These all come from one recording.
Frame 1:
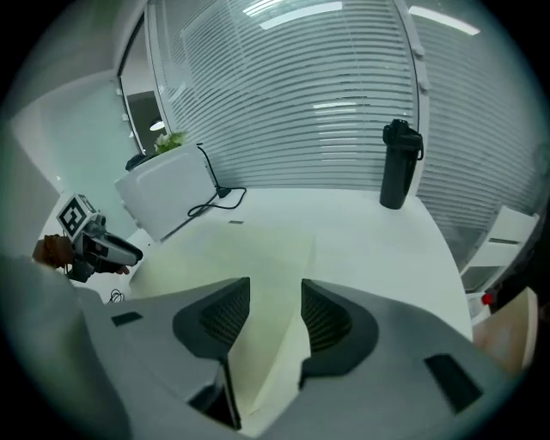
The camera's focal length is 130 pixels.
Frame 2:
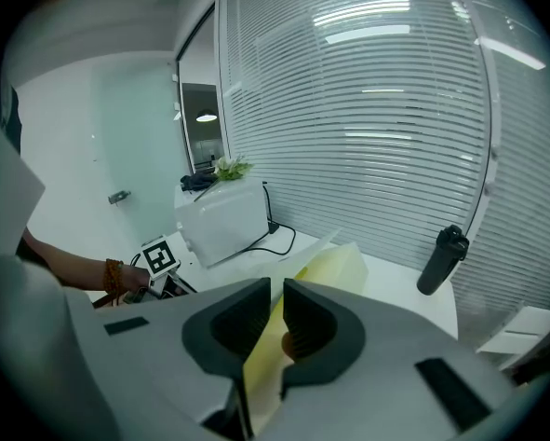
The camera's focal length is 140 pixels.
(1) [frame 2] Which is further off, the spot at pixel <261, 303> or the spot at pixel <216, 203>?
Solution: the spot at pixel <216, 203>
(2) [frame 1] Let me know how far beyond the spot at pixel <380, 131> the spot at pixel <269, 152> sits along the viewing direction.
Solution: ~194 mm
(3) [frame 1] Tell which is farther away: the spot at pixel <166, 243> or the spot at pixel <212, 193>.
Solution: the spot at pixel <212, 193>
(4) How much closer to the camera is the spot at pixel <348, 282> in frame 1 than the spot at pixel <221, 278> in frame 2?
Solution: 267 mm
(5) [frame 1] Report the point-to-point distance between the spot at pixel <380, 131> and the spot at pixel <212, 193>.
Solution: ~605 mm
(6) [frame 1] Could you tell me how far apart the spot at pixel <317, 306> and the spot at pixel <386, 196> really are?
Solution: ~347 mm
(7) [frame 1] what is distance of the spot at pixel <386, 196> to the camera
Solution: ~277 mm
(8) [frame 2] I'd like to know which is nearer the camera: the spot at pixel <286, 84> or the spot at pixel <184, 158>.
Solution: the spot at pixel <286, 84>
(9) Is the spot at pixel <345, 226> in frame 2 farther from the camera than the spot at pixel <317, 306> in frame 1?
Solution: yep
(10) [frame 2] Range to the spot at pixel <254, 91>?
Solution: ~507 mm
